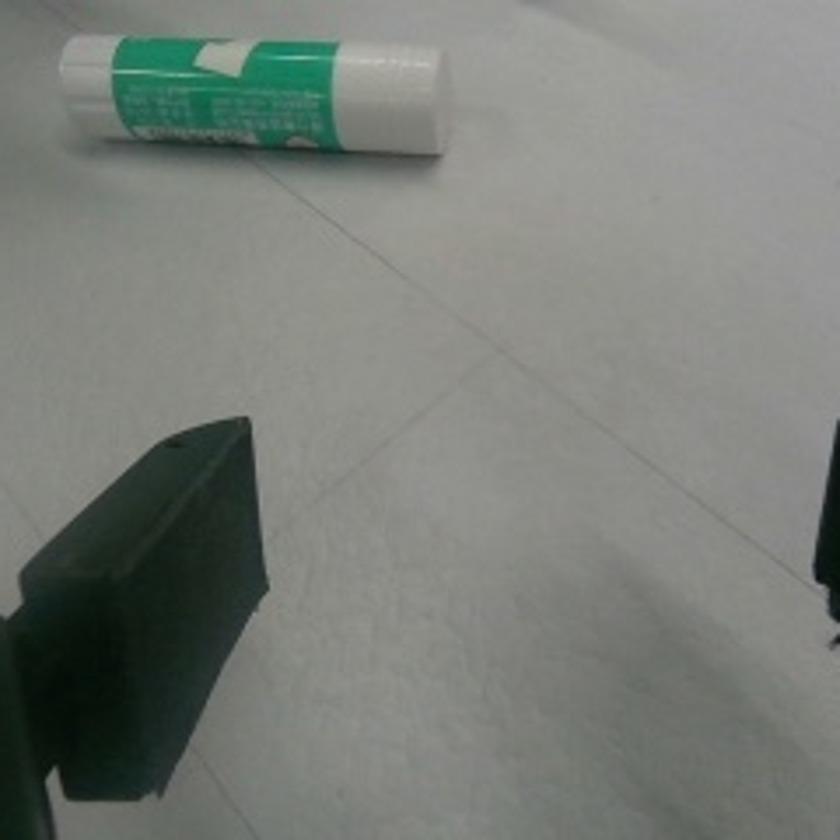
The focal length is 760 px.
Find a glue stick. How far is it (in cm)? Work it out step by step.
Location: (274, 96)
Edges: (60, 83), (448, 101)
Size in the image = √((448 - 60)² + (101 - 83)²) = 388 px
Actual size ≈ 9.8 cm
Depth = focal length · actual size / size in the image = 760 · 9.8 / 388 = 19.2 cm
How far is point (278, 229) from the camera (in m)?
0.19
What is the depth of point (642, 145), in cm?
20.0
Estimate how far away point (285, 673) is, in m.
0.13
